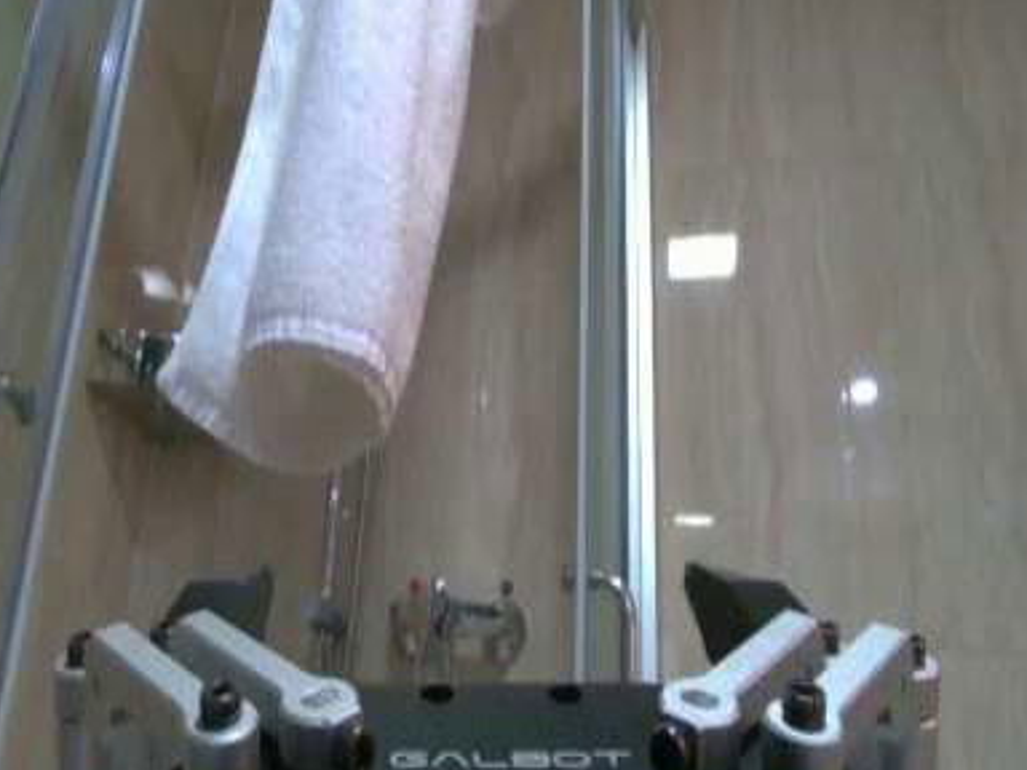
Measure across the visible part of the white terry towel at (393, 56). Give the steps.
Physical span ≈ 16.1 cm
Edges: (268, 26), (466, 75)
Span in the image = √((466 - 268)² + (75 - 26)²) = 204 px
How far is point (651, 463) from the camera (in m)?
1.03
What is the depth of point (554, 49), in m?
1.62
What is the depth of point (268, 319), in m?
0.55
